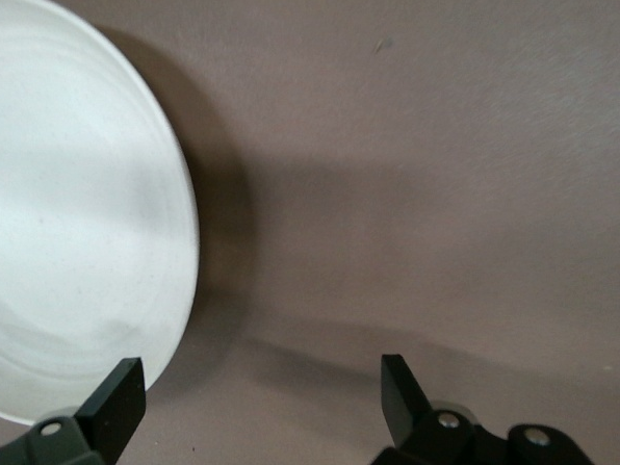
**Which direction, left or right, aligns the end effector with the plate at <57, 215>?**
left

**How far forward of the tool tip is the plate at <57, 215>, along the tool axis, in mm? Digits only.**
44

